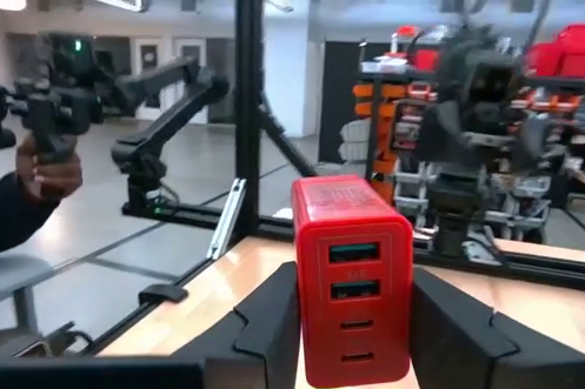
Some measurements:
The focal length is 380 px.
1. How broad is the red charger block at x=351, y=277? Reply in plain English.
27 millimeters
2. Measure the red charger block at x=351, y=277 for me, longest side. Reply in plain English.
I'd guess 60 millimeters.
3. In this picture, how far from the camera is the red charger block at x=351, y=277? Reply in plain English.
Depth: 88 millimeters.
